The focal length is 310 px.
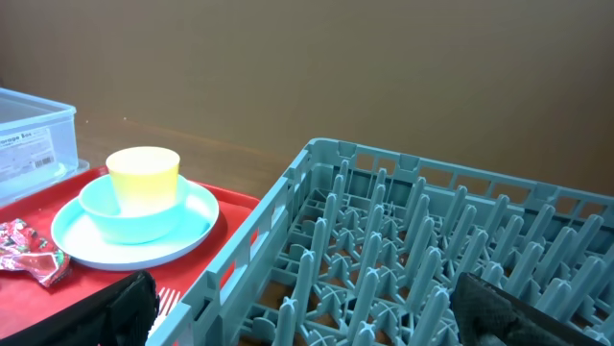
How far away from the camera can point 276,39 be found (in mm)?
568

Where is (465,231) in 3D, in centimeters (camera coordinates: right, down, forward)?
(20.4, 7.5, 39.1)

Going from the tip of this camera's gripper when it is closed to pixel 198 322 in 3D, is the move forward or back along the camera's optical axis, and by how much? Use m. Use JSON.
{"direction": "forward", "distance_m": 0.102}

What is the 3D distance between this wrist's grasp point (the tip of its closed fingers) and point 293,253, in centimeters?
28.3

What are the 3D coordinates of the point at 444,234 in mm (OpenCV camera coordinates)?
(199, 89, 440)

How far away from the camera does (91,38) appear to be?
681 mm

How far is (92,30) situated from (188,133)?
0.984 feet

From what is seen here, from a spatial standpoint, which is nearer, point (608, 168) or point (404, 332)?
point (404, 332)

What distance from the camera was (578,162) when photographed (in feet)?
1.652

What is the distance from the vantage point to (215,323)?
0.734 ft

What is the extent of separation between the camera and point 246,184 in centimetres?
53.3

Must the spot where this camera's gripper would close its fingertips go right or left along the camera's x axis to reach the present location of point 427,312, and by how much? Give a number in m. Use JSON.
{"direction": "right", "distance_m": 0.095}

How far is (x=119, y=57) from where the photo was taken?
68.0 centimetres

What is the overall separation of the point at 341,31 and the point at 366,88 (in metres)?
0.107

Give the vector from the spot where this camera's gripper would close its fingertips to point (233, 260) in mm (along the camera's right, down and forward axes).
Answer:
(-52, 31, 137)

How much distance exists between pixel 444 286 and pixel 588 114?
1.224 ft

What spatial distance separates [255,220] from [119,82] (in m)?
0.628

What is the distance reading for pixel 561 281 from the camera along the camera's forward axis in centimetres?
25.4

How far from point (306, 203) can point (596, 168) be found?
0.475m

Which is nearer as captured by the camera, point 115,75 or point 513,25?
point 513,25

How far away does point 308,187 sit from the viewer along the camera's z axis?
18.57 inches

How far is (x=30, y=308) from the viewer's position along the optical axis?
27.3 cm

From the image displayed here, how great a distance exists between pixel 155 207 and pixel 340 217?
242mm

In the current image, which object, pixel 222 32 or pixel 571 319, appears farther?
pixel 222 32

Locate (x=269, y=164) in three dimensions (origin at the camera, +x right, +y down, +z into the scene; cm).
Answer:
(-6.9, -1.4, 61.2)

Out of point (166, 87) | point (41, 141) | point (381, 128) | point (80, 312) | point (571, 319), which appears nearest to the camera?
point (80, 312)

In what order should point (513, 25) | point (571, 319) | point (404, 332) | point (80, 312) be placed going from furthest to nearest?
point (513, 25)
point (571, 319)
point (404, 332)
point (80, 312)
